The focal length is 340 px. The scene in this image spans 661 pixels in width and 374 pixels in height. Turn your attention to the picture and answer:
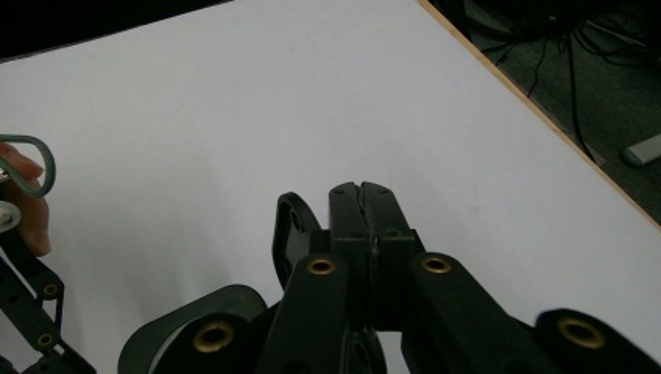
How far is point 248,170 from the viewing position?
1.002 feet

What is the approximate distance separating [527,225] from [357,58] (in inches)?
9.46

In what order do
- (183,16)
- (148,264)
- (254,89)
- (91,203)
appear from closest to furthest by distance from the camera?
(148,264) < (91,203) < (254,89) < (183,16)

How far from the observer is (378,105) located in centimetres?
34.5

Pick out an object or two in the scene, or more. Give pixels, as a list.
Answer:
- lid [289,229]

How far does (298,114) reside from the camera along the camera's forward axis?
337 millimetres

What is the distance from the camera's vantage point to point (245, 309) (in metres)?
0.170

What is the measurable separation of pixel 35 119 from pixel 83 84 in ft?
0.181

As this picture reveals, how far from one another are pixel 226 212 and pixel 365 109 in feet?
0.549

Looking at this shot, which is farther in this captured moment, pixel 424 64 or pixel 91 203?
pixel 424 64

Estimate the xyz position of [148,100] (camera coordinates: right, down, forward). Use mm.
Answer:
(-183, -87, 342)

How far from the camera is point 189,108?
1.109ft

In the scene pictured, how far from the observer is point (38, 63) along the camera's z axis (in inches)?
14.15

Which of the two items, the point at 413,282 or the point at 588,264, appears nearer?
the point at 413,282

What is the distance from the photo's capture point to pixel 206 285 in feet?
0.841

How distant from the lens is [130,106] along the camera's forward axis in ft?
1.104

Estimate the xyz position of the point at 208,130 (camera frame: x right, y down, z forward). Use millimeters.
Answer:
(-117, -54, 326)

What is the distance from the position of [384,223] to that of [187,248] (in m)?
0.229
